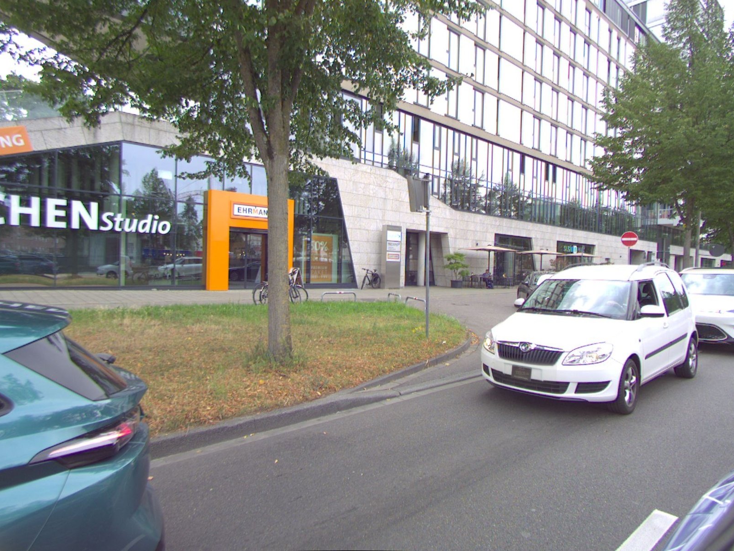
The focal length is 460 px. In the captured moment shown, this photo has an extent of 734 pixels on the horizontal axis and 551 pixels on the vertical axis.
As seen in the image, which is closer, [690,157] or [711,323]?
[711,323]

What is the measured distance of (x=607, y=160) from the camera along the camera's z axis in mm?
22043

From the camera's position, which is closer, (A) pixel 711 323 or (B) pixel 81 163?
(A) pixel 711 323

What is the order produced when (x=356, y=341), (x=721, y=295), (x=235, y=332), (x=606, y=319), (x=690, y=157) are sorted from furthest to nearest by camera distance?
1. (x=690, y=157)
2. (x=721, y=295)
3. (x=235, y=332)
4. (x=356, y=341)
5. (x=606, y=319)

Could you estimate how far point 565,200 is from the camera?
4083 centimetres

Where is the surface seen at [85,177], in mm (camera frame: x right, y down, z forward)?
(-14903, -4985, 23530)

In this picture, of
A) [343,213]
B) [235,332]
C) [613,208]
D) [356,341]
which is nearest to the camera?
[356,341]

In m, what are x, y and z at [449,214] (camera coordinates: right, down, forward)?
(5.28, -3.75, 29.43)

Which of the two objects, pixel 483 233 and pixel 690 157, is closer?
pixel 690 157

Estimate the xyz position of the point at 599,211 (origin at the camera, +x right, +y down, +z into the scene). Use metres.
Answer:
(23.20, -6.15, 46.22)

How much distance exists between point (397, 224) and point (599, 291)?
58.7 feet

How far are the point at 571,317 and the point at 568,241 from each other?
130 ft

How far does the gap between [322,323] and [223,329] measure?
213 centimetres

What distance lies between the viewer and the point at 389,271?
24891 millimetres

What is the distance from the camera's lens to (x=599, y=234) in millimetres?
45411

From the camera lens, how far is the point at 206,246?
1864cm

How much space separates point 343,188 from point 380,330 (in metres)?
15.4

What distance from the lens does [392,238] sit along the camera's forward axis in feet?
81.9

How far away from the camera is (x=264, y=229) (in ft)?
67.2

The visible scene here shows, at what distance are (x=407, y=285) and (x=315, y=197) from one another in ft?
50.7

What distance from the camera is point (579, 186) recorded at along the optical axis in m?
42.7

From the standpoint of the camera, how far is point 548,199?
3868 centimetres

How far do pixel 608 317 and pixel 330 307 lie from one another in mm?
8625
